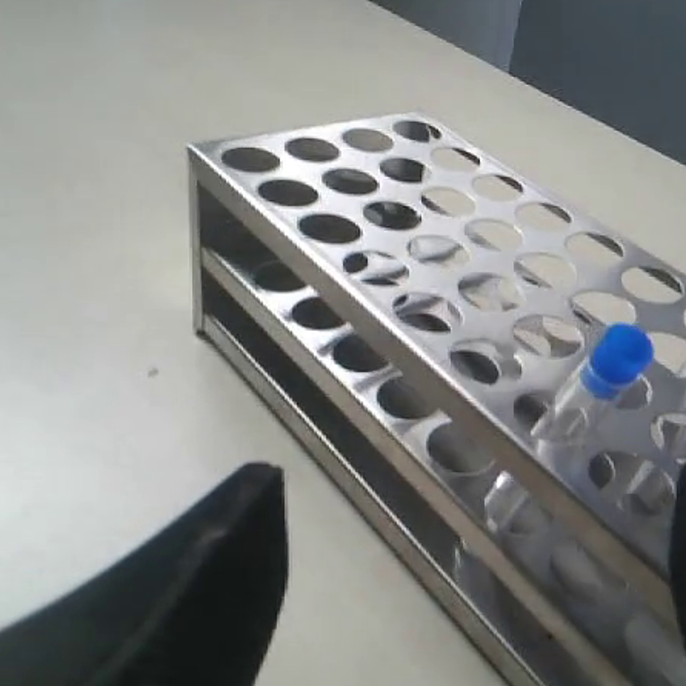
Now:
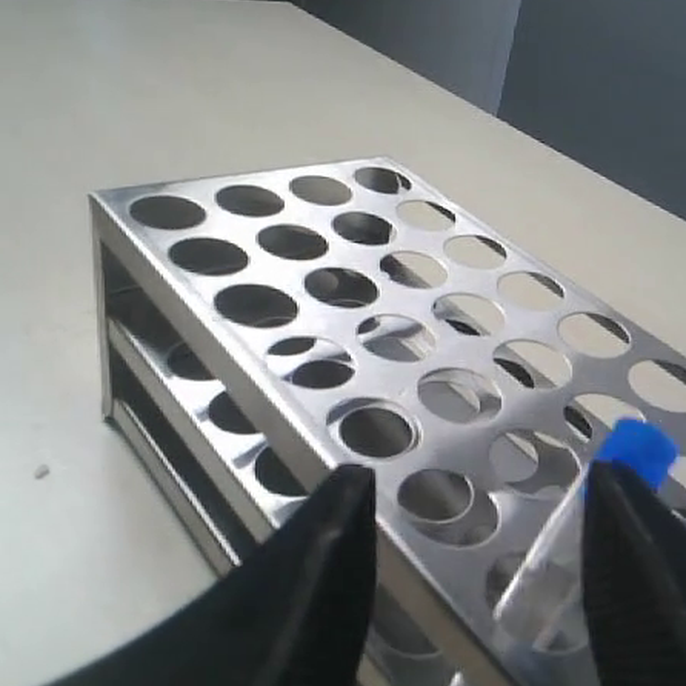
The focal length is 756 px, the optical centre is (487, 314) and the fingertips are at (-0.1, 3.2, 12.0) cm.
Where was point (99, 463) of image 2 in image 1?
[196, 366]
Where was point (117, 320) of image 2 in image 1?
[210, 249]
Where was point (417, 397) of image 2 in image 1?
[458, 293]
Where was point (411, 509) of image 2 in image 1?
[459, 364]
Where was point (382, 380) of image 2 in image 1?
[431, 282]
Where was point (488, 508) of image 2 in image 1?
[514, 364]
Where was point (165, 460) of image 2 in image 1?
[252, 359]
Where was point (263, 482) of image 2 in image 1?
[343, 365]
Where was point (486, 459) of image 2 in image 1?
[512, 333]
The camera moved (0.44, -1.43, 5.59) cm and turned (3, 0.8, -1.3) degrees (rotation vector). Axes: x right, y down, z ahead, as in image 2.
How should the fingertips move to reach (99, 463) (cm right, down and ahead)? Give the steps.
In image 1: (196, 366)
Lens distortion: small
Corrected for the turn = (196, 366) rotated by (-3, -0.8, 1.3) degrees = (181, 400)
Disparity in x = 181 - 99 = 82 px
Pixels from centre = 181 - 487 = -306 px
Depth = (focal length × move right - pixels from centre × move ahead) / disparity = (756 × 0.44 - (-306) × 5.59) / 82 = (332.64 - (-1710.54)) / 82 = 2043.18 / 82 = 24.9 cm
Right of the camera ≈ -12.6 cm
Down from the camera ≈ 4.9 cm
Offset = (right, down, depth) - fingertips = (-12.6, 4.9, 24.9) - (-0.1, 3.2, 12.0) = (-12.5, 1.7, 12.9) cm
Between the fingers? no
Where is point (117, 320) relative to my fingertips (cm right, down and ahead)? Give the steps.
In image 1: (210, 249)
Lens distortion: small
Corrected for the turn = (210, 249) rotated by (-3, -0.8, 1.3) degrees = (200, 282)
Disparity in x = 200 - 117 = 83 px
Pixels from centre = 200 - 487 = -287 px
Depth = (focal length × move right - pixels from centre × move ahead) / disparity = (756 × 0.44 - (-287) × 5.59) / 83 = (332.64 - (-1604.33)) / 83 = 1936.97 / 83 = 23.3 cm
Right of the camera = (x - centre x) × depth / focal length = (117 - 487) × 23.3 / 756 = -11.4 cm
Down from the camera = (y - centre y) × depth / focal length = (320 - 314) × 23.3 / 756 = 0.2 cm
Offset = (right, down, depth) - fingertips = (-11.4, 0.2, 23.3) - (-0.1, 3.2, 12.0) = (-11.3, -3.0, 11.3) cm
Between the fingers? no
